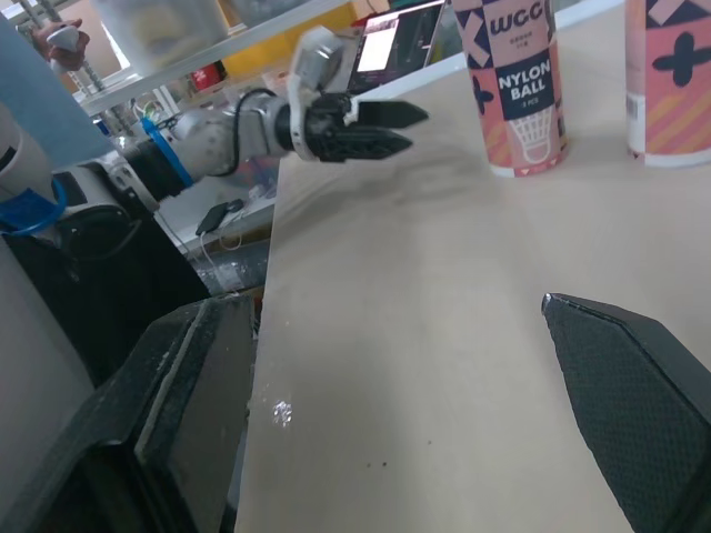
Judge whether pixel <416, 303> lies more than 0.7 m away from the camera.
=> no
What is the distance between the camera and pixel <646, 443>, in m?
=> Depth: 0.068 m.
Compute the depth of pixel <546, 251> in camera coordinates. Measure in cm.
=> That's 27.1 cm.
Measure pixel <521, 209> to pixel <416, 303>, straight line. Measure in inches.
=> About 4.4 in, straight-line.
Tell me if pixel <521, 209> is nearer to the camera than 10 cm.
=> no
